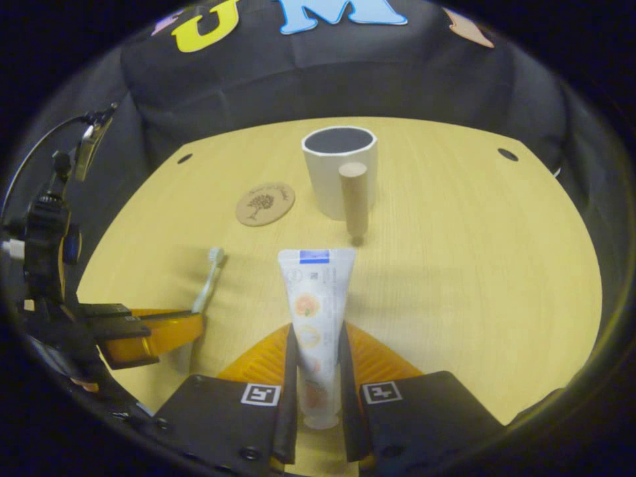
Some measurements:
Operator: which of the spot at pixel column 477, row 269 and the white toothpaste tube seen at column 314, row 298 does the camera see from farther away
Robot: The spot at pixel column 477, row 269
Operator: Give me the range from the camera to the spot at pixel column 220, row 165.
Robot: Approx. 0.427 m
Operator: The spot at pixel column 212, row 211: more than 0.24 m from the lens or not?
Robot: Yes
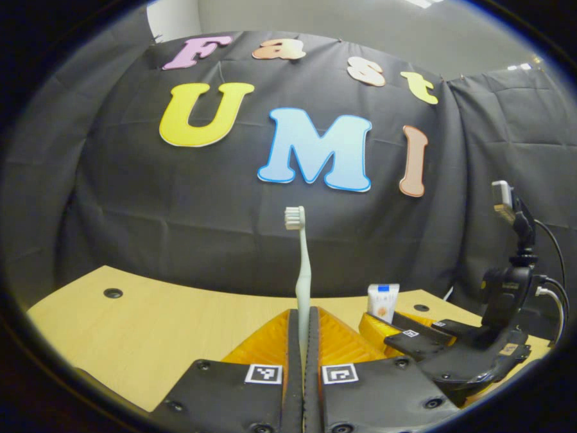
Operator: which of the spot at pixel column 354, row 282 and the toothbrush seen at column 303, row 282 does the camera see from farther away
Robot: The spot at pixel column 354, row 282
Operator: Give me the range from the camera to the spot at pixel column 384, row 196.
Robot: Approx. 0.757 m
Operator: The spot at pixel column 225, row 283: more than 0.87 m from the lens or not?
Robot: No
